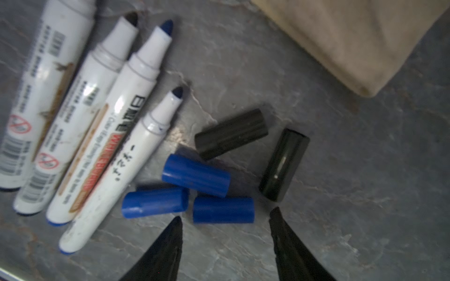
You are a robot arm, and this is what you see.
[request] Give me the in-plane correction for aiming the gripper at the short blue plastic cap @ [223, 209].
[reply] 1 mm left / 14 mm up
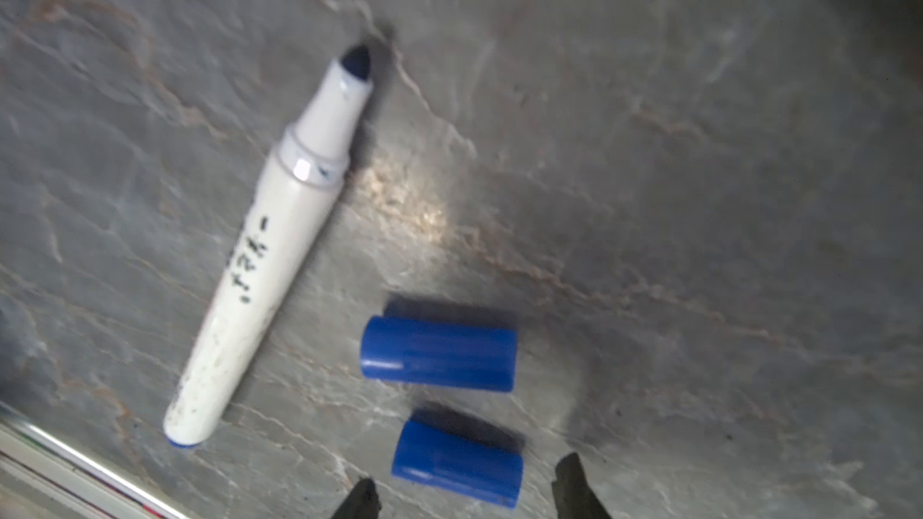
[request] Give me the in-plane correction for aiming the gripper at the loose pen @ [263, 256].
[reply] 40 mm left / 56 mm up
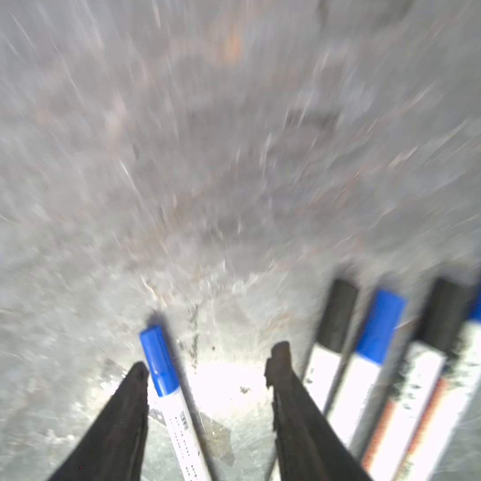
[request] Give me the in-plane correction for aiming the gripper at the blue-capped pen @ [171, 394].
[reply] 21 mm left / 78 mm down
